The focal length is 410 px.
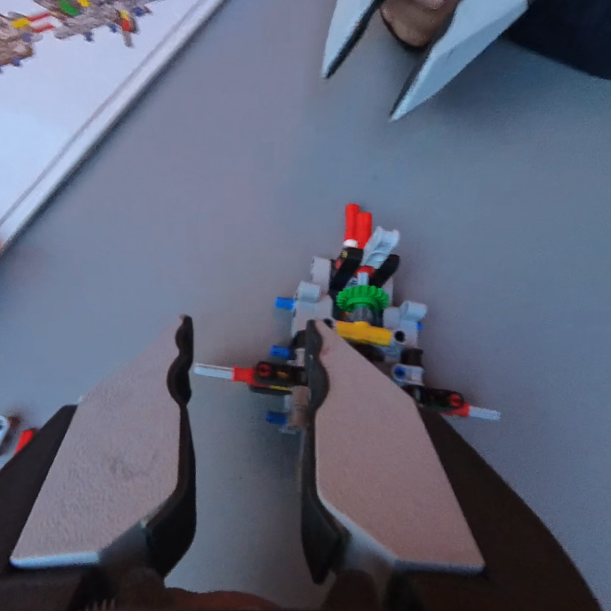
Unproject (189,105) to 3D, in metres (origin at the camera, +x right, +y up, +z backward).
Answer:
(-0.066, 0.107, -0.235)

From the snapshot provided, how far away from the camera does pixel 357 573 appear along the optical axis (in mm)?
57

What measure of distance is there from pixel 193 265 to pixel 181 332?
0.08m

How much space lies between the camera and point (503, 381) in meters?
0.22

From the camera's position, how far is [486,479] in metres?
0.08

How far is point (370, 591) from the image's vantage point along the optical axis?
55mm

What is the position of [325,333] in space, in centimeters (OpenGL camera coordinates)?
(0.5, -0.9, -12.2)

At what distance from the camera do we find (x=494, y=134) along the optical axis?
298 millimetres

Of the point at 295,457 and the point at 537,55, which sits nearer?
the point at 295,457

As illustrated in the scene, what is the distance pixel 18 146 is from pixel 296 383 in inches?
6.76

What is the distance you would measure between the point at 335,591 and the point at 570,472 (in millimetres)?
202

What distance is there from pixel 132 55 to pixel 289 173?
0.11 metres

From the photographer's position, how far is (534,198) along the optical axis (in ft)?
0.93

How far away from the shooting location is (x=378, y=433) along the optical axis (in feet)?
0.28

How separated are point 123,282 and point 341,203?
0.12 m

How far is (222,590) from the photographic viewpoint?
0.14 m

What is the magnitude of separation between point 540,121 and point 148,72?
0.25 metres

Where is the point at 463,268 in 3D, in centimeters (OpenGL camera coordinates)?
(8.4, 1.8, -24.4)

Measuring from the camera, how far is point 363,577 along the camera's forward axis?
0.186 ft
